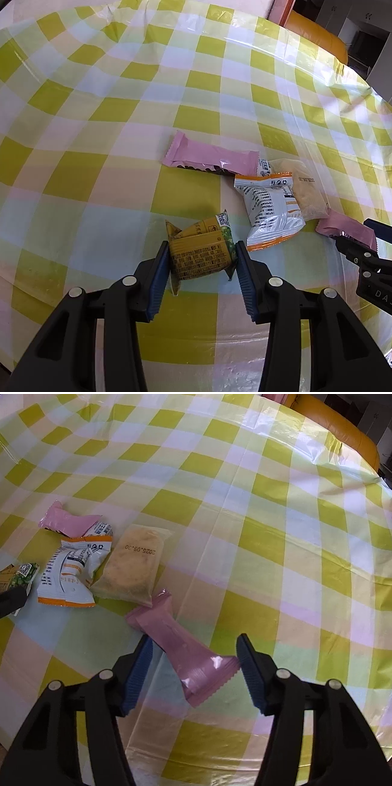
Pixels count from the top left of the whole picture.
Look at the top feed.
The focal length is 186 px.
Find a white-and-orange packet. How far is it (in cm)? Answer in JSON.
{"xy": [269, 211], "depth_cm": 13.3}
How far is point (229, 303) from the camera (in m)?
0.12
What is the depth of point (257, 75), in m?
0.30
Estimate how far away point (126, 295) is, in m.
0.07
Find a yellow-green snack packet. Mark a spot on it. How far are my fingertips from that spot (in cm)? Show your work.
Where the fingertips would meet: pixel (203, 249), depth ≈ 13.1 cm
Yellow-green snack packet: pixel (199, 253), depth ≈ 10.7 cm
Forward = object depth - fingertip depth = 10.7 - 13.1 = -2.4 cm
Right of the fingertips ≈ -0.2 cm
Down from the fingertips ≈ -0.3 cm
Straight-line distance = sqrt(forward^2 + right^2 + down^2) = sqrt((-2.4)^2 + (-0.2)^2 + (-0.3)^2) = 2.4 cm
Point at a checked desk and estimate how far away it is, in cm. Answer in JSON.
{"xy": [82, 150], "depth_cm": 16.2}
